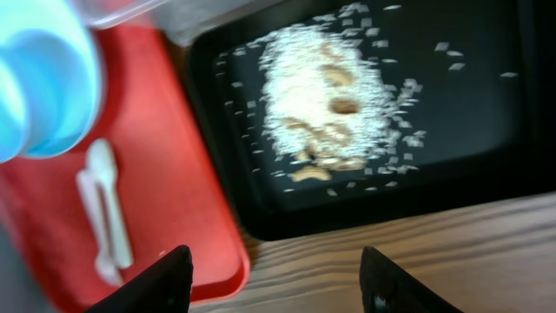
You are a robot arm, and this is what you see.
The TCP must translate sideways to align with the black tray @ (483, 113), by 16.9 cm right.
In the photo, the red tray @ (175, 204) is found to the left of the gripper.
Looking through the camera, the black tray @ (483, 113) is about 22.9 cm away.
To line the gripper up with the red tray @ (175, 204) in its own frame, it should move 11.2 cm left and 10.6 cm down.
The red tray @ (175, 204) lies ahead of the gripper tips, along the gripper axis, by 18.6 cm.
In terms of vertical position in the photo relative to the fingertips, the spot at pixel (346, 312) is further down.
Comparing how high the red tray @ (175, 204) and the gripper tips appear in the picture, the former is higher.
